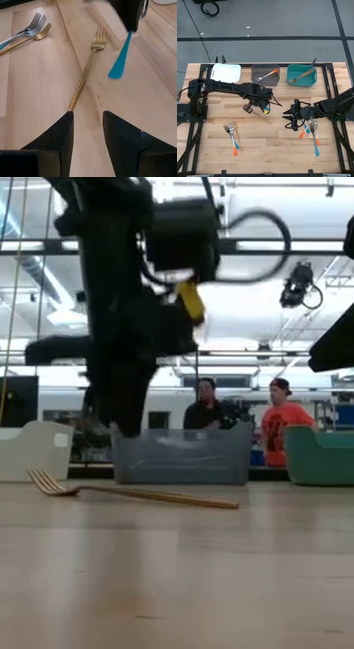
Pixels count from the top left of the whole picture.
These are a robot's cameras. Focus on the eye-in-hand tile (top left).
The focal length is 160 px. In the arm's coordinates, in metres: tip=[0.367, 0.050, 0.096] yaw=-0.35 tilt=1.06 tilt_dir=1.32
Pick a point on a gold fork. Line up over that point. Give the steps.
Gold fork: pixel (85, 74)
Going straight down, the gripper lands at: (98, 161)
Offset right in the image ≈ -0.011 m
Offset up in the image ≈ 0.143 m
Image right, in the arm's axes = (cos(yaw), sin(yaw)) = (cos(-0.35), sin(-0.35)) = (0.939, -0.343)
Image up, in the arm's axes = (-sin(yaw), cos(yaw)) = (0.343, 0.939)
Move = offset right × image right + offset up × image up = -0.011 × (0.939, -0.343) + 0.143 × (0.343, 0.939) = (0.039, 0.138) m
New position = tip + move = (0.367, 0.050) + (0.039, 0.138) = (0.406, 0.188) m
Distance to move = √(0.039² + 0.138²) = 0.143 m
Lined up already (within 0.02 m)? 0.143 ≥ 0.02, so no
